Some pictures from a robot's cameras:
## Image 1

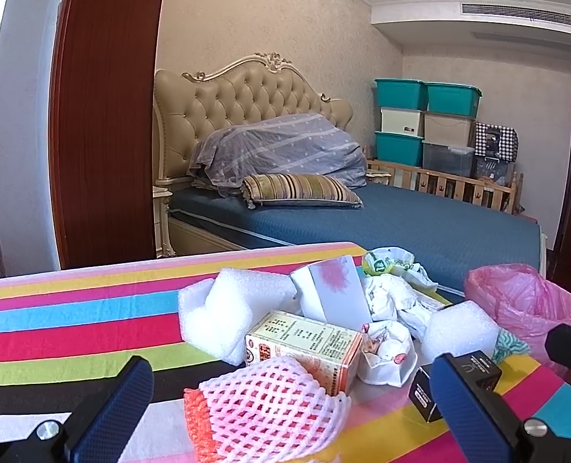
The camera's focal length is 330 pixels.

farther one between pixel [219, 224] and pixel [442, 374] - pixel [219, 224]
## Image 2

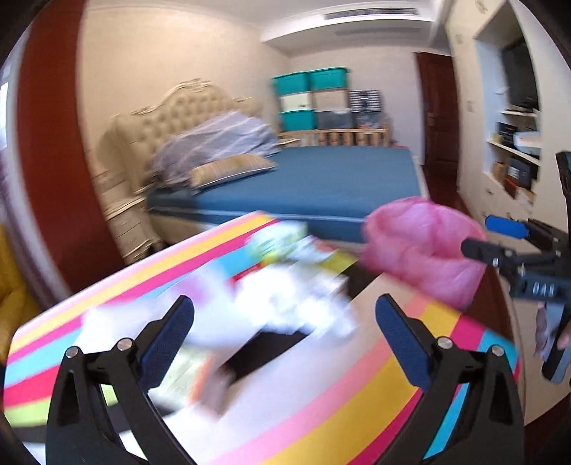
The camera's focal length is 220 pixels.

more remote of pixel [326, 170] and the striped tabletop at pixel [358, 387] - pixel [326, 170]
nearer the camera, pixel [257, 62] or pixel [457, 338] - pixel [457, 338]
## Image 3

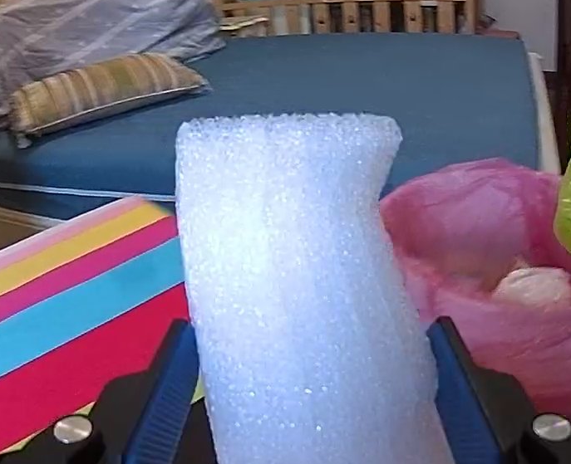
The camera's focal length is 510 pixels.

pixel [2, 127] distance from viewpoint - 1.40m
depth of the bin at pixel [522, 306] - 0.27m
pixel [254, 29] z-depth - 3.30m
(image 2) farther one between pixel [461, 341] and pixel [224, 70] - pixel [224, 70]
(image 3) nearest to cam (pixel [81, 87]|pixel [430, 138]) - pixel [430, 138]
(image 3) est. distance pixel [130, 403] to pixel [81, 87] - 1.38m
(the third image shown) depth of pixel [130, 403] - 0.08m
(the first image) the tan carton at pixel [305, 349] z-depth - 0.27m
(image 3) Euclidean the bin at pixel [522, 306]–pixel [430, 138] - 0.74m
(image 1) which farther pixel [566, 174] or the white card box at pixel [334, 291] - pixel [566, 174]
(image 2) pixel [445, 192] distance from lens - 2.39m
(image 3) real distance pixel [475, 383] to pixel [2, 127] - 1.64m
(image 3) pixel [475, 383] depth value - 0.09m
